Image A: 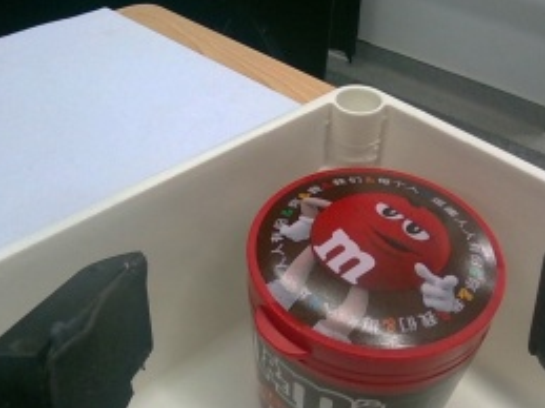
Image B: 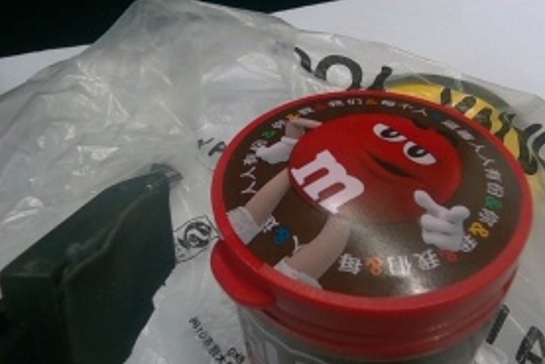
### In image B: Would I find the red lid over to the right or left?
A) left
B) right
B)

